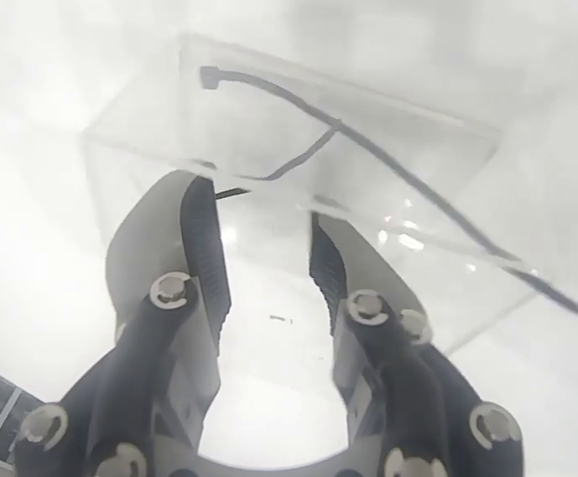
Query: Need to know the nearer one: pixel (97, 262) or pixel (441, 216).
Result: Pixel (441, 216)
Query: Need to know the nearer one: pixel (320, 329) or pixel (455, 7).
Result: Pixel (455, 7)
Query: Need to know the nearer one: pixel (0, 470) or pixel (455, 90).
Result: Pixel (455, 90)
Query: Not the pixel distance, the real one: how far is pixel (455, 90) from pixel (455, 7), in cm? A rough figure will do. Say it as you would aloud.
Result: Two centimetres
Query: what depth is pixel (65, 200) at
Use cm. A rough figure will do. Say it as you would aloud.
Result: Seventeen centimetres
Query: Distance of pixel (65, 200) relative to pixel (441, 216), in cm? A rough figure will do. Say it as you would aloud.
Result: Fifteen centimetres
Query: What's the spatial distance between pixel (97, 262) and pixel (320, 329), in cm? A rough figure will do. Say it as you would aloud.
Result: Twelve centimetres
